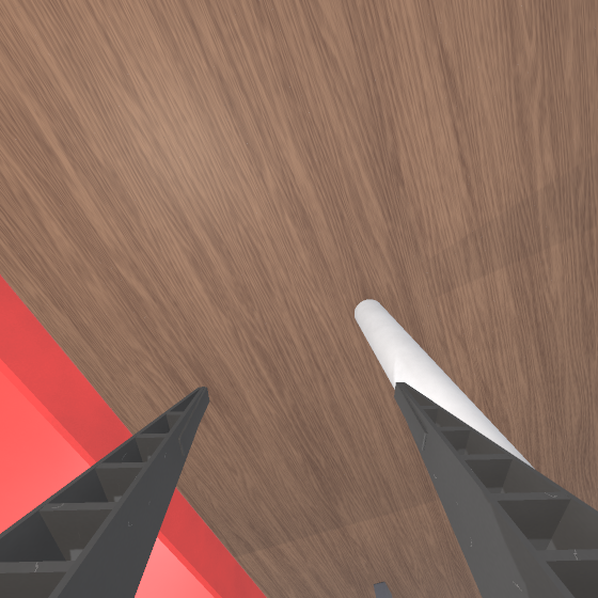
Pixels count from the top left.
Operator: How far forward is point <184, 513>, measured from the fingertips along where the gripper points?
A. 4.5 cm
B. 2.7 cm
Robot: B
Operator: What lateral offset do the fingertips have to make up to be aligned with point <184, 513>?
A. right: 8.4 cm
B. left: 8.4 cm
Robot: B
